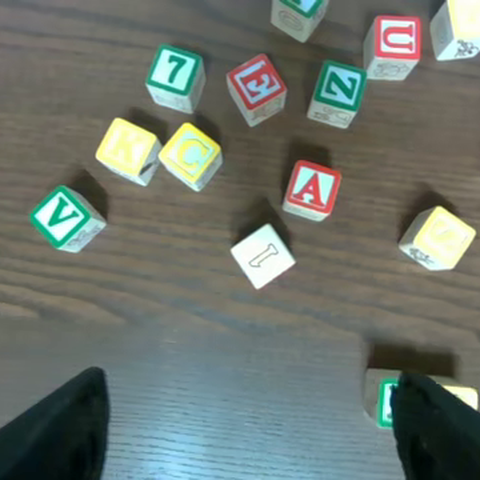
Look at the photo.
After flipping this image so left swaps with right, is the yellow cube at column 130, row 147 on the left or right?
Right

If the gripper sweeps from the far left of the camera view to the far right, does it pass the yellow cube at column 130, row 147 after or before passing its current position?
Before

